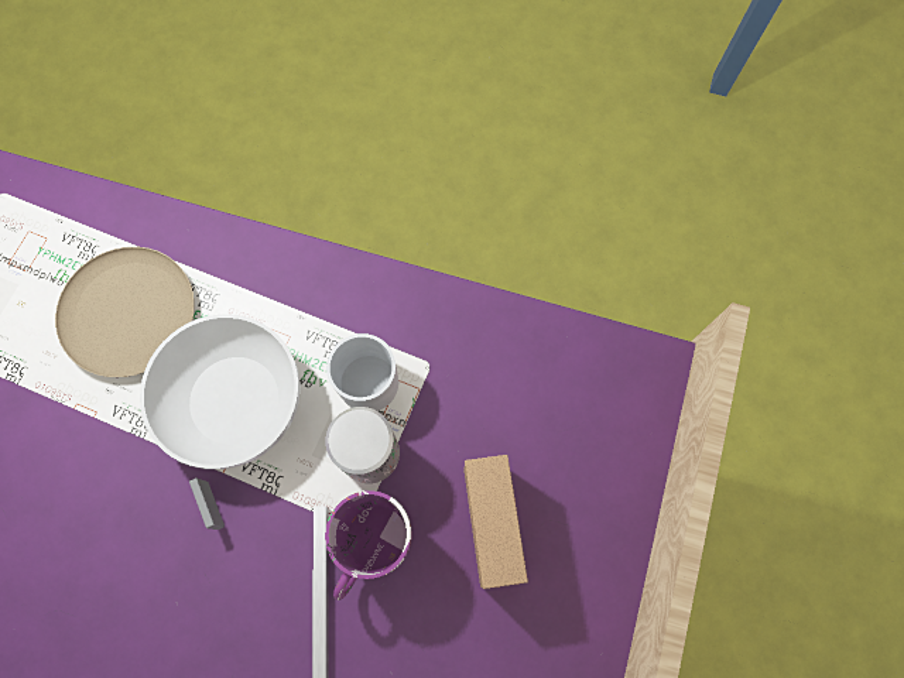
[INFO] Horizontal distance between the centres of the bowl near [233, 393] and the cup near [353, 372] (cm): 16.7
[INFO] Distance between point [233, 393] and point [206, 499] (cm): 13.4
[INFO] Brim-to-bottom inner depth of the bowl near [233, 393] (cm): 6.2
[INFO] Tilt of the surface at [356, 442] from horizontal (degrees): 0
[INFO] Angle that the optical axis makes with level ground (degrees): 73
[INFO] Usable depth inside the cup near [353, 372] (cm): 7.9
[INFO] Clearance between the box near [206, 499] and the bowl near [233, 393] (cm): 1.5
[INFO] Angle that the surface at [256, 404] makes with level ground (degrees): 0
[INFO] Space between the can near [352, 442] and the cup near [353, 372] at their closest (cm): 1.2
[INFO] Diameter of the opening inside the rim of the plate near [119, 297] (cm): 17.3
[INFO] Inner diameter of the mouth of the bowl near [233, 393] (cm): 17.5
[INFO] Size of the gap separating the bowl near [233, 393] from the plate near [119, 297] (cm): 1.9
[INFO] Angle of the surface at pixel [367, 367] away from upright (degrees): 90
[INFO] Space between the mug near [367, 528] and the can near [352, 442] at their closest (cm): 1.8
